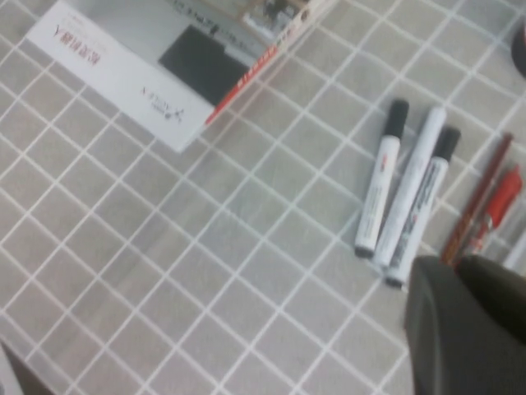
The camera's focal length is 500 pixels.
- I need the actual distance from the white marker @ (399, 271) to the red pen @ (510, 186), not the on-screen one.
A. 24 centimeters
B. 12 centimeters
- B.
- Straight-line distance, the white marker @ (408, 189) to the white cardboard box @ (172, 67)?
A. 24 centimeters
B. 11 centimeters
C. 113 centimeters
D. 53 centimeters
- A.
